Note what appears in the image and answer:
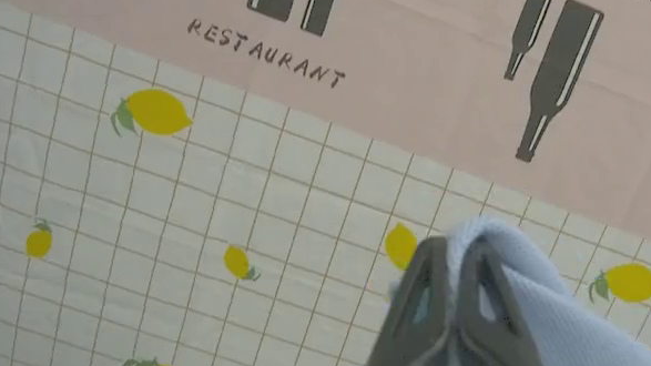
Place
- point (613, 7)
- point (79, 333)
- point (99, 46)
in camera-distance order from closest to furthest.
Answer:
point (613, 7) < point (99, 46) < point (79, 333)

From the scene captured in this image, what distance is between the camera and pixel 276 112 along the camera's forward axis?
0.625 m

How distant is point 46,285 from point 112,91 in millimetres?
261

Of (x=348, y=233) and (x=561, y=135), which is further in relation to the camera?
(x=348, y=233)

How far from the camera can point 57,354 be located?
743 mm

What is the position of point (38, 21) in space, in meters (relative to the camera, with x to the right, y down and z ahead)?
(-0.302, -0.172, 0.648)

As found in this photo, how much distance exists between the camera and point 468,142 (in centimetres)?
59.8

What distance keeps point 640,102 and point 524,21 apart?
0.163 metres

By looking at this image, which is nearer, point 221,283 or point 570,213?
point 570,213

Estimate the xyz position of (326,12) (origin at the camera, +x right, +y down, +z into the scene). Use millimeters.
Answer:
(3, -182, 595)

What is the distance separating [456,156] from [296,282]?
0.245 meters

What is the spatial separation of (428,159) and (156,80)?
31.0cm

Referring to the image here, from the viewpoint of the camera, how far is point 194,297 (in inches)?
27.23

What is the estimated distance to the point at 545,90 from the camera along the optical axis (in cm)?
57.4

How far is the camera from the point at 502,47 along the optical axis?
573mm

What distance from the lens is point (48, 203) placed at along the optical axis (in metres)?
0.696

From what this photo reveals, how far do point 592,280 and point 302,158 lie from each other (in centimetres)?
37.7

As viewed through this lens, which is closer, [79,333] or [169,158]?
[169,158]

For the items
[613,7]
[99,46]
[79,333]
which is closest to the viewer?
[613,7]

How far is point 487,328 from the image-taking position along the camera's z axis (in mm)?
78

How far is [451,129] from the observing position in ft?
1.962

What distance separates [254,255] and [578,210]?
1.277 ft

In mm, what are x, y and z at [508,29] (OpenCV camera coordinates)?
(197, -169, 568)
